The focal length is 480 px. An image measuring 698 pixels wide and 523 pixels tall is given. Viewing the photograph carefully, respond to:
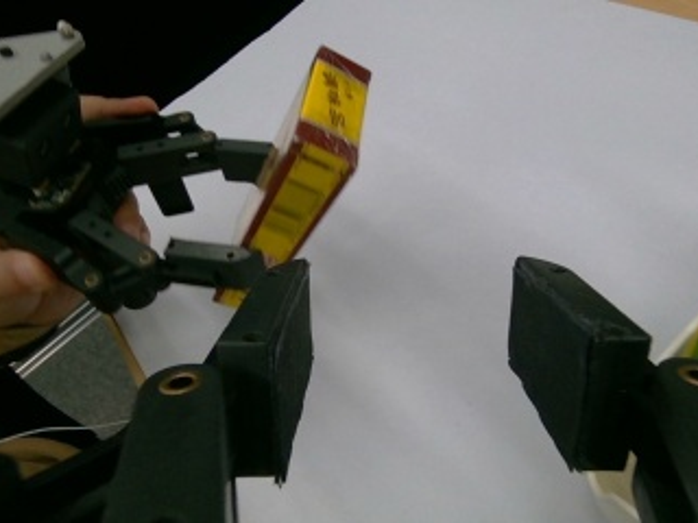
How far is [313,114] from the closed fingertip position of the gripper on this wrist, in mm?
86

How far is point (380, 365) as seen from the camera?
0.998 feet

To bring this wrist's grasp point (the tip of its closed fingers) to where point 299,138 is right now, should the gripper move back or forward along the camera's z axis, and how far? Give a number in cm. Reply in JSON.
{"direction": "forward", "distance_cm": 5.0}

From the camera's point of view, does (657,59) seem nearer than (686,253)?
No

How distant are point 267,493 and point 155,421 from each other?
0.255 m

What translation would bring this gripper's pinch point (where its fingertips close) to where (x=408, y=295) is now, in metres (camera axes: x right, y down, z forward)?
(0.027, 0.017, 0.213)

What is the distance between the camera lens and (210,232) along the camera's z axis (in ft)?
1.386

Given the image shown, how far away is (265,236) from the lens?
19.6cm

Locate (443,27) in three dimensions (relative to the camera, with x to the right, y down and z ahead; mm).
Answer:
(96, -237, 473)

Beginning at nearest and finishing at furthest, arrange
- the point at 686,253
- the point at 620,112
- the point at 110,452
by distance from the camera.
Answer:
the point at 110,452, the point at 686,253, the point at 620,112

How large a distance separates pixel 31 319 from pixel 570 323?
28.2 cm

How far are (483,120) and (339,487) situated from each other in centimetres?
29.6

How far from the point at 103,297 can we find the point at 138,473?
16.9 centimetres

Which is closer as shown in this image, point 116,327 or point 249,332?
point 249,332

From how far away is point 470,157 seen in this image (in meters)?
0.372

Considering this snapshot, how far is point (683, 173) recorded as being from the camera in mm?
304

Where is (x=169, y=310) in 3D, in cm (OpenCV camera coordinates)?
(-14.5, 4.0, 39.0)

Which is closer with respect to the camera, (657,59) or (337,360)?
(337,360)

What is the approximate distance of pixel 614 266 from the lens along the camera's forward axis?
286 mm

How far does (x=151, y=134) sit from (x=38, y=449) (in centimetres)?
26.5

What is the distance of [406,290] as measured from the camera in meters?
0.327

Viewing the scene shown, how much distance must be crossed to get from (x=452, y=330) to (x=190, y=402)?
0.254m

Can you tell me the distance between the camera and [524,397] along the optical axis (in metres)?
0.265

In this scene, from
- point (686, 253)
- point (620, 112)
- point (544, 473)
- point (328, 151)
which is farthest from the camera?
point (620, 112)

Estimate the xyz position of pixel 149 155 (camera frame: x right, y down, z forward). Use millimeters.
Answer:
(-100, -53, 242)

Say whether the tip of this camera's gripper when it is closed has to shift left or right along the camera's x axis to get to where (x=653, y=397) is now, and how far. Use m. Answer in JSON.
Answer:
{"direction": "right", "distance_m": 0.028}

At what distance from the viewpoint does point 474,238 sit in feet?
1.086
